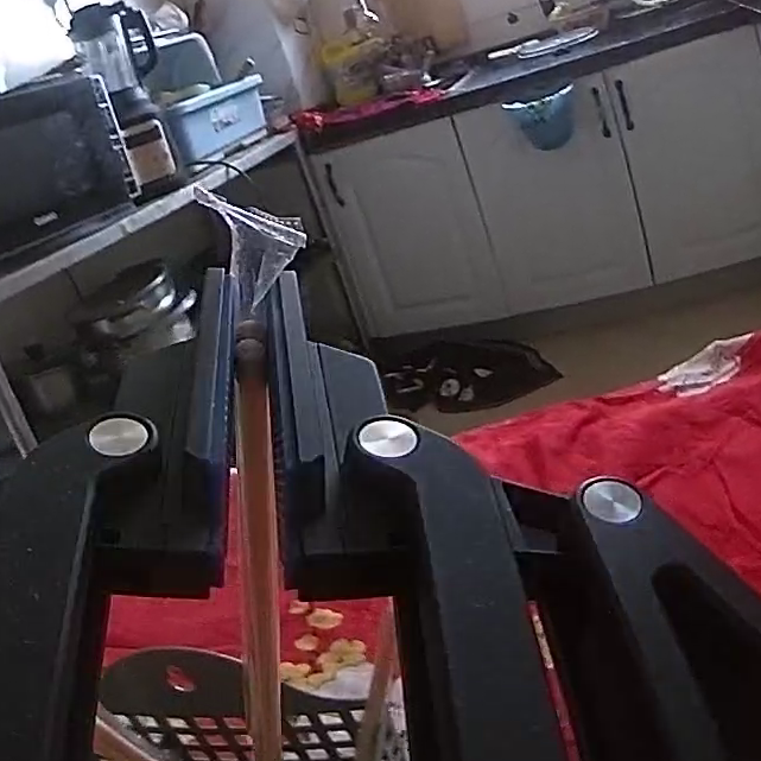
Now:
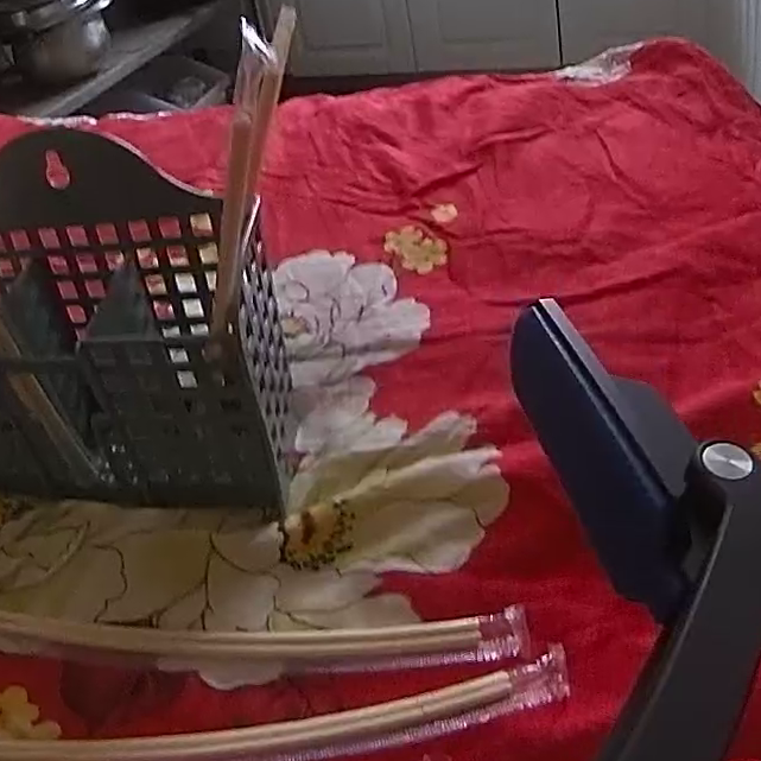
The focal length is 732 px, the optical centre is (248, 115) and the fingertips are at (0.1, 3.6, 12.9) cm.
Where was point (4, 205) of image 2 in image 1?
[136, 698]
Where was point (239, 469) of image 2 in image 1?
out of view
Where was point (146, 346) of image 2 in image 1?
out of view
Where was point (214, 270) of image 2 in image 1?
[347, 756]
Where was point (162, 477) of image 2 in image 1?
out of view
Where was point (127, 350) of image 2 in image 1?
out of view
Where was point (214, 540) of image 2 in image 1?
out of view
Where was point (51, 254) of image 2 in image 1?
[183, 733]
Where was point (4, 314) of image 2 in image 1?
out of view
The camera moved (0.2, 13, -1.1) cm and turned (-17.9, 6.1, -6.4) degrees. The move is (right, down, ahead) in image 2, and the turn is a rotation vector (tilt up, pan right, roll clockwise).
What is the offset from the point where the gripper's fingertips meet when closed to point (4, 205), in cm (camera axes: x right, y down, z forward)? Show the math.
In image 1: (136, 698)
Lens distortion: too large to triangulate
Estimated depth ≈ 32.7 cm
Right of the camera ≈ -11.4 cm
Down from the camera ≈ 4.2 cm
From the fingertips = (right, down, depth) - fingertips = (-11.4, 4.2, 32.7) - (0.1, 3.6, 12.9) = (-11.5, 0.6, 19.8) cm
Between the fingers? no
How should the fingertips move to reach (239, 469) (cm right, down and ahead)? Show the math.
In image 1: out of view, so can't triangulate
Estimated depth ≈ 27.7 cm
Right of the camera ≈ -0.4 cm
Down from the camera ≈ 14.6 cm
From the fingertips = (right, down, depth) - fingertips = (-0.4, 14.6, 27.7) - (0.1, 3.6, 12.9) = (-0.5, 11.0, 14.8) cm
Between the fingers? no
